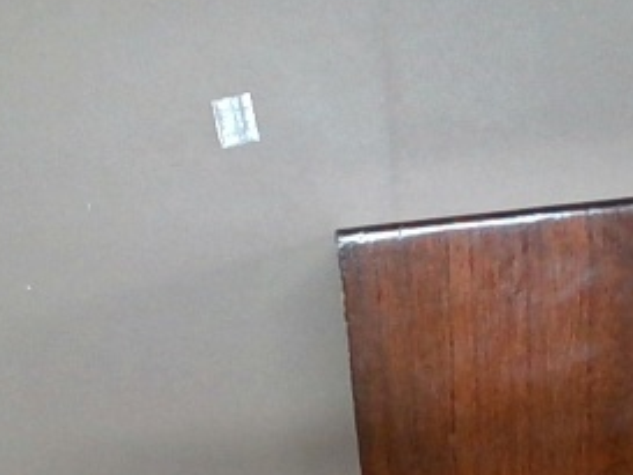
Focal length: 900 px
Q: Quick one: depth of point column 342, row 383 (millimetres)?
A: The camera is 551 millimetres from point column 342, row 383.
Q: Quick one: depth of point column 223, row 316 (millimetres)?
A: The camera is 555 millimetres from point column 223, row 316.
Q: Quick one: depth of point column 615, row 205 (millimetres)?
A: The camera is 344 millimetres from point column 615, row 205.
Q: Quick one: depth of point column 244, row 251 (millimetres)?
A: The camera is 554 millimetres from point column 244, row 251.
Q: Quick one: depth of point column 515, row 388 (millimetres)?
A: The camera is 343 millimetres from point column 515, row 388.
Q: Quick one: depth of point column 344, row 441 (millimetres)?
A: The camera is 552 millimetres from point column 344, row 441.
